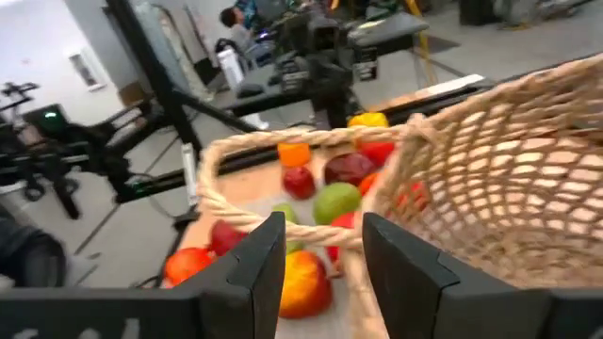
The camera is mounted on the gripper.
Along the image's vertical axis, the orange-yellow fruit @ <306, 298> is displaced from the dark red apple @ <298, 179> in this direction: down.
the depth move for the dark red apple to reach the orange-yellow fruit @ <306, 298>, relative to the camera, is closer
